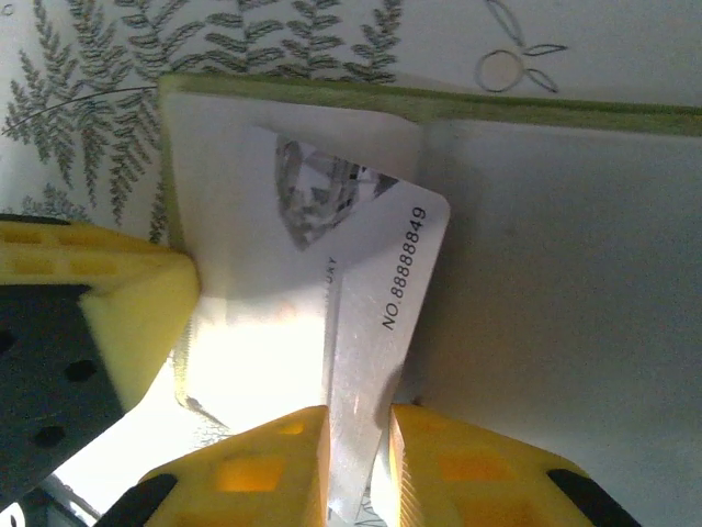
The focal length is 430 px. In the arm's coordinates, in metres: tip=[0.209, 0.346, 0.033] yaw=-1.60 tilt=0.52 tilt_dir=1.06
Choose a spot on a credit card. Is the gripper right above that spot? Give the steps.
Credit card: pixel (384, 296)
Spot straight below the gripper: (377, 405)
Offset right in the picture: about 0.003 m
Offset up in the picture: about 0.028 m
Picture right, in the arm's axes = (cos(yaw), sin(yaw)) = (cos(-1.60), sin(-1.60)) = (-0.029, -1.000)
Picture up, in the arm's axes = (-sin(yaw), cos(yaw)) = (1.000, -0.029)
Move = offset right * picture right + offset up * picture up = 0.003 * (-0.029, -1.000) + 0.028 * (1.000, -0.029) = (0.028, -0.004) m
New position = tip + move = (0.209, 0.346) + (0.028, -0.004) = (0.237, 0.342) m
Distance to move = sqrt(0.028^2 + (-0.004)^2) = 0.028 m
Lined up (within 0.02 m)? 0.028 >= 0.02, so no
